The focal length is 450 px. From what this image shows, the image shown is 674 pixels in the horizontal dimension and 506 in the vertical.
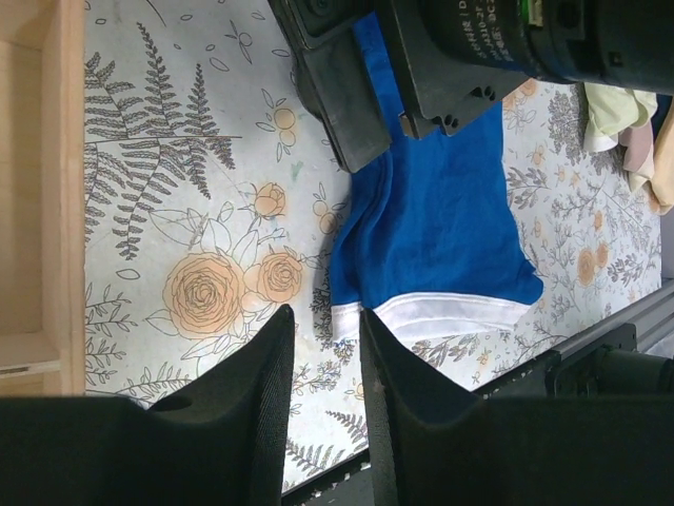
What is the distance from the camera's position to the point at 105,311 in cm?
18.4

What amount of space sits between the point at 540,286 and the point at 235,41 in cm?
26.7

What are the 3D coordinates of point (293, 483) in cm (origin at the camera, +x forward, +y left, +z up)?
(24.2, 2.4, -12.4)

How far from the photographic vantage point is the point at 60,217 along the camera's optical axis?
13.2cm

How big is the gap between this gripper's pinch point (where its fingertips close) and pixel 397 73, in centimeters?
8.3

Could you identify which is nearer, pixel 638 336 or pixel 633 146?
pixel 633 146

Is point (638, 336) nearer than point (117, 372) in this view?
No

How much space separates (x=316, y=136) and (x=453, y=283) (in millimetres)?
135

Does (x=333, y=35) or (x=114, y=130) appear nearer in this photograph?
(x=333, y=35)

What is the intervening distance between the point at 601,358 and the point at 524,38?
43.5 centimetres

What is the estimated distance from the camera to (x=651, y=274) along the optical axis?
0.59 m

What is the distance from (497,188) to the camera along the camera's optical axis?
33.1 cm

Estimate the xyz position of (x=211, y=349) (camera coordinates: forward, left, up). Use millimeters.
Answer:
(213, 60, -45)

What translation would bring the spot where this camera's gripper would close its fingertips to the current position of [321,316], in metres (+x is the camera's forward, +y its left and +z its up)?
(0.104, 0.006, -0.015)

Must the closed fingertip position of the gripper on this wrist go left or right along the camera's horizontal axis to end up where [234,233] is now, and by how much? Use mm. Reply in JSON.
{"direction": "left", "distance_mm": 47}

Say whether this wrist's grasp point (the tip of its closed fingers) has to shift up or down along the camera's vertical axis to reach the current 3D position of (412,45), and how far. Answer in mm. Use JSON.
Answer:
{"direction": "up", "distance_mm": 84}

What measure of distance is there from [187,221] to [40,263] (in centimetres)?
6.0

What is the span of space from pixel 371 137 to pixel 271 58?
0.09m

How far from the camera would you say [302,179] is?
9.60 inches

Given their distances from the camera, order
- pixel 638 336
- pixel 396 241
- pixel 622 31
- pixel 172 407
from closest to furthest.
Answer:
pixel 172 407 → pixel 622 31 → pixel 396 241 → pixel 638 336

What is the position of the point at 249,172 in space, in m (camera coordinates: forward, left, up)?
(0.224, 0.044, 0.040)

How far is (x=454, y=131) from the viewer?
169mm

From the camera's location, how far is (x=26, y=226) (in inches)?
6.43

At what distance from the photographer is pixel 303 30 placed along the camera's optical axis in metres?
0.14

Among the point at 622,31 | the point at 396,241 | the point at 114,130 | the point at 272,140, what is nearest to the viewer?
the point at 622,31

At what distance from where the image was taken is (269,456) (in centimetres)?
8.5

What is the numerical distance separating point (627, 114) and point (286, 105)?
0.37 meters
